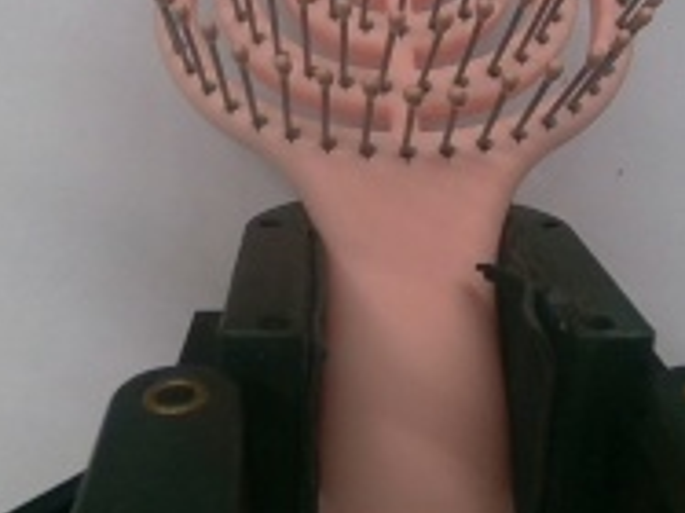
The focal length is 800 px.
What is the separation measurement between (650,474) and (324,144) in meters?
0.049

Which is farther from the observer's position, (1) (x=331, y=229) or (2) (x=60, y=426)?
(2) (x=60, y=426)

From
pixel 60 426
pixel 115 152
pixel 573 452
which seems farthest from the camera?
pixel 115 152

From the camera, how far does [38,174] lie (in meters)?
0.149

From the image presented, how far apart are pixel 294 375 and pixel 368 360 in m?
0.015

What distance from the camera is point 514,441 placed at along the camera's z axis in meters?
0.084

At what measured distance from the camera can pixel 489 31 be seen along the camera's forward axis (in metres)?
0.096

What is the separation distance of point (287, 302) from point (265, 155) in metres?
0.024

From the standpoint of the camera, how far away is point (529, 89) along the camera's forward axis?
0.315 ft

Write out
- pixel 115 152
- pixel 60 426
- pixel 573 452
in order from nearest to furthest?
pixel 573 452 → pixel 60 426 → pixel 115 152

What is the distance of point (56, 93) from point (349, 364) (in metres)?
0.101

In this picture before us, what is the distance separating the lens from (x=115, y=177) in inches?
5.89

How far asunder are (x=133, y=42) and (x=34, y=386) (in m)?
0.073

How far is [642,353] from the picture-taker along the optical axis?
73 millimetres

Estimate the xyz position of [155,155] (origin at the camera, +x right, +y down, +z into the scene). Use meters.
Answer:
(-0.036, -0.019, 0.152)

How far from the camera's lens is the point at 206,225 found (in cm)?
14.7

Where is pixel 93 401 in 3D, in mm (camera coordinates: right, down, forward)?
(-41, 24, 133)

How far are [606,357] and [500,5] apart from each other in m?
0.046

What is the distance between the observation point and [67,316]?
0.454 feet

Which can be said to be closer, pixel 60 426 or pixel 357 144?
pixel 357 144

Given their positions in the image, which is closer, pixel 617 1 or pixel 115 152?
pixel 617 1

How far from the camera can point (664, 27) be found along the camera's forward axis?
6.74 inches

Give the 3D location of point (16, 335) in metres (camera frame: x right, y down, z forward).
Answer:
(-0.056, 0.013, 0.136)
